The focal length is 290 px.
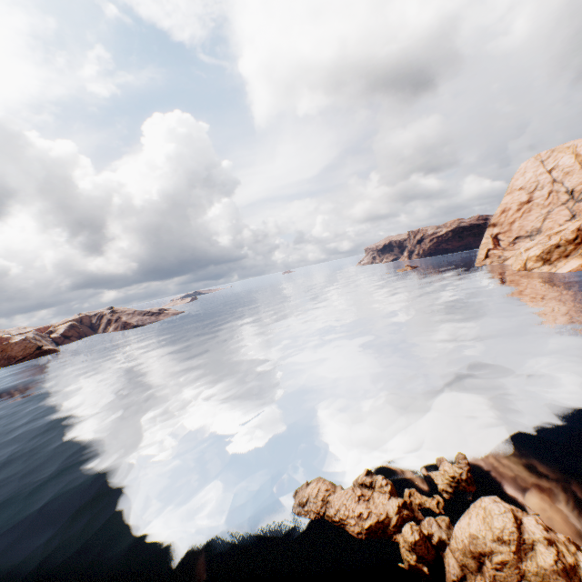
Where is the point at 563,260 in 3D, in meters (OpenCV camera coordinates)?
(52.47, -5.87, 56.06)

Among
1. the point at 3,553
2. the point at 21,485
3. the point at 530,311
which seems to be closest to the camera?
the point at 3,553

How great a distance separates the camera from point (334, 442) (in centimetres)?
2006

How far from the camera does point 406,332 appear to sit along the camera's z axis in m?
39.8

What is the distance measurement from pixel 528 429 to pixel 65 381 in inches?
2704

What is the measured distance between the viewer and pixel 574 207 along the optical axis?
71812 mm

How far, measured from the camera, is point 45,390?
51219mm

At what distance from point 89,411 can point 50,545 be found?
2274 centimetres

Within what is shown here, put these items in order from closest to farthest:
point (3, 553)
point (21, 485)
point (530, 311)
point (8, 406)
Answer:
point (3, 553)
point (21, 485)
point (530, 311)
point (8, 406)

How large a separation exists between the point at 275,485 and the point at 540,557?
1249 cm

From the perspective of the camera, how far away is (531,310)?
3741 cm

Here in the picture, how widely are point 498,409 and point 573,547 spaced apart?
38.1 feet

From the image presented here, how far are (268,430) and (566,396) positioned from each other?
21.0m

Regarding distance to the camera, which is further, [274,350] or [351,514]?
[274,350]

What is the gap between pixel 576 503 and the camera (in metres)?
12.5

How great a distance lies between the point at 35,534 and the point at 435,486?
23.5 m

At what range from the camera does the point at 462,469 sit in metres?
14.9

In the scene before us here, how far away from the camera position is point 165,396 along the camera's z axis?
35.9 metres

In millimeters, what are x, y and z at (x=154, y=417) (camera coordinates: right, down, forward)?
(-14286, 13242, 30375)

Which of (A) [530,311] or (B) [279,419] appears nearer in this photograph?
(B) [279,419]

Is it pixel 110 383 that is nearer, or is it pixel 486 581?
pixel 486 581

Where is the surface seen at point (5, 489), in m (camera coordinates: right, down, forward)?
(-22.80, 15.84, 23.20)

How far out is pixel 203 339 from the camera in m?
65.6
